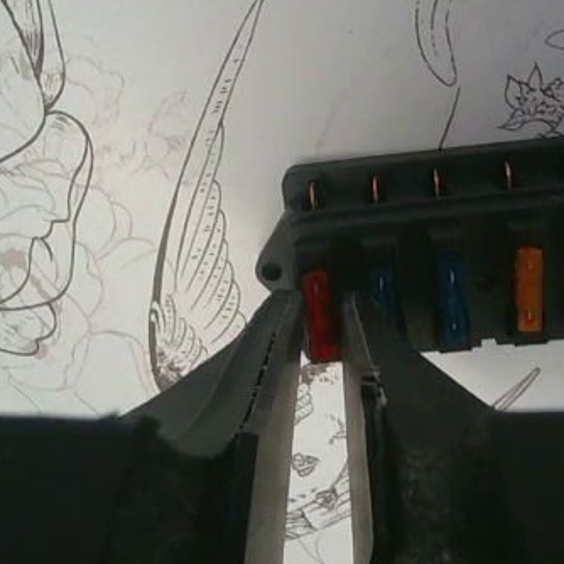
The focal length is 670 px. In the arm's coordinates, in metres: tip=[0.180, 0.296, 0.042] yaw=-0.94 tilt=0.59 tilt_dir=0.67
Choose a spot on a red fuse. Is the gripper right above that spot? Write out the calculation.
Red fuse: at (316, 282)
Where the gripper would land: (307, 300)
Gap right in the image ≈ 0.003 m
Gap up in the image ≈ 0.004 m
Image right, in the arm's axes = (cos(yaw), sin(yaw)) = (cos(-0.94), sin(-0.94)) = (0.590, -0.808)
Image up, in the arm's axes = (-sin(yaw), cos(yaw)) = (0.808, 0.590)
Move = gap right · image right + gap up · image up = 0.003 · (0.590, -0.808) + 0.004 · (0.808, 0.590) = (0.005, 0.000) m
New position = tip + move = (0.180, 0.296) + (0.005, 0.000) = (0.185, 0.296) m
Distance to move = √(0.005² + 0.000²) = 0.005 m
Lined up (within 0.02 m)? 0.005 < 0.02, so yes
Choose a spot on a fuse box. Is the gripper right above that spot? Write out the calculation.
Fuse box: at (537, 240)
Where the gripper would land: (307, 300)
Gap right in the image ≈ 0.052 m
Gap up in the image ≈ 0.014 m
Image right, in the arm's axes = (cos(yaw), sin(yaw)) = (cos(-0.94), sin(-0.94)) = (0.590, -0.808)
Image up, in the arm's axes = (-sin(yaw), cos(yaw)) = (0.808, 0.590)
Move = gap right · image right + gap up · image up = 0.052 · (0.590, -0.808) + 0.014 · (0.808, 0.590) = (0.042, -0.034) m
New position = tip + move = (0.180, 0.296) + (0.042, -0.034) = (0.222, 0.262) m
Distance to move = √(0.042² + (-0.034)²) = 0.054 m
Lined up (within 0.02 m)? 0.054 ≥ 0.02, so no
